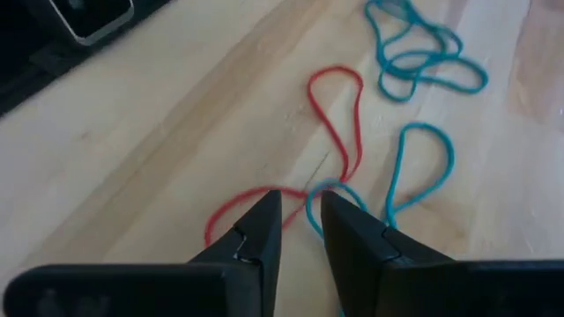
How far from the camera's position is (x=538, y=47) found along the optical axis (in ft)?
0.689

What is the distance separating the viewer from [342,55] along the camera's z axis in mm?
190

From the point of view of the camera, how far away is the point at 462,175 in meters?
0.150

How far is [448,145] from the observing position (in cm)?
15.9

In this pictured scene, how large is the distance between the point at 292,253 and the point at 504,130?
146 mm

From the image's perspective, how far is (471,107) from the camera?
0.175m

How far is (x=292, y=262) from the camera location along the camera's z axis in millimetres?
122

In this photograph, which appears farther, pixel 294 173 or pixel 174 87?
pixel 174 87

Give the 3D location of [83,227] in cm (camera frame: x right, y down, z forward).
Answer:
(-8.5, 3.1, 12.3)

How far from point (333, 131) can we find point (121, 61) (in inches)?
5.28

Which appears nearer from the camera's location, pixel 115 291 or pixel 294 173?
pixel 115 291

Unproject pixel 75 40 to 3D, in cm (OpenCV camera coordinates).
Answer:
(-11.3, -6.4, 15.8)

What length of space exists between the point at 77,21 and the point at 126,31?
0.033m

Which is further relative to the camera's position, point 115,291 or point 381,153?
point 381,153

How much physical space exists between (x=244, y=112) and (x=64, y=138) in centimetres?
9.2

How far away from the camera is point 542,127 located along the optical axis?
171 millimetres

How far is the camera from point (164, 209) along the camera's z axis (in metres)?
0.130

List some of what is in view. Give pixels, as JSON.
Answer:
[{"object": "blue band", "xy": [330, 183]}, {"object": "red band", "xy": [263, 190]}]
